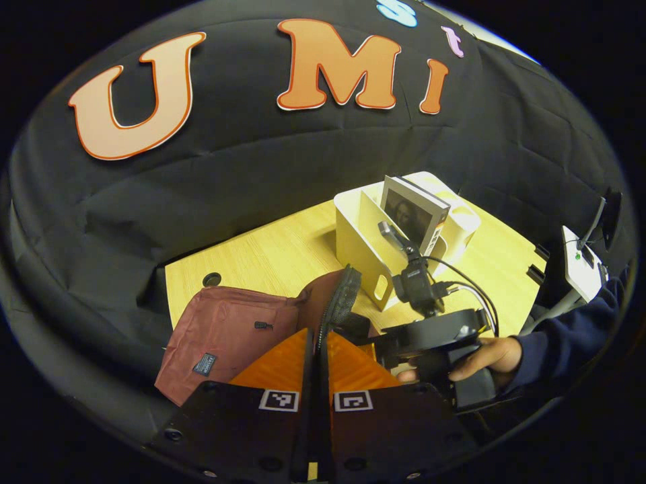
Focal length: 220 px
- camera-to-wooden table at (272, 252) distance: 59 cm
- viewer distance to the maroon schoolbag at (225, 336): 30 cm
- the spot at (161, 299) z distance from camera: 44 cm
